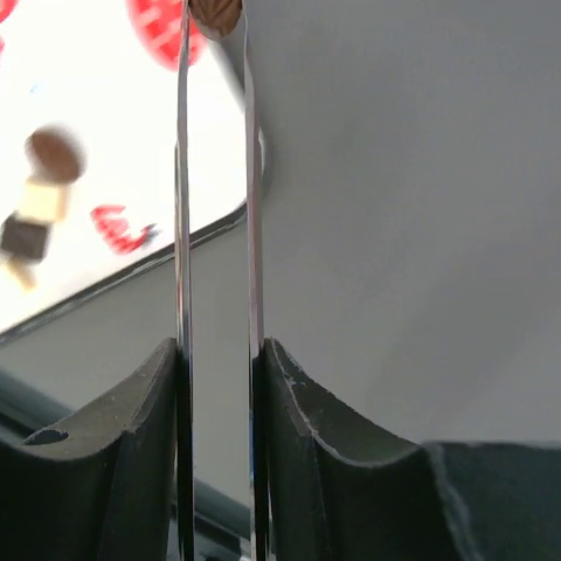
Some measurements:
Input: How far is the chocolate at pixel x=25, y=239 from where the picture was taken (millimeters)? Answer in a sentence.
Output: The chocolate at pixel x=25, y=239 lies at roughly 293 mm from the camera.
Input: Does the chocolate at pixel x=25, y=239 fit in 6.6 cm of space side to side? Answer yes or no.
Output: yes
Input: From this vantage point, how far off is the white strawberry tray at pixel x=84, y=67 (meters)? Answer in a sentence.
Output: From the viewpoint of this photo, the white strawberry tray at pixel x=84, y=67 is 0.278 m away.
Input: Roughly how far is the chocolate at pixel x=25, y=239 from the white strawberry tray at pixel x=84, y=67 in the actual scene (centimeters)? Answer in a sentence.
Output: Going straight from the chocolate at pixel x=25, y=239 to the white strawberry tray at pixel x=84, y=67 covers 11.3 cm.
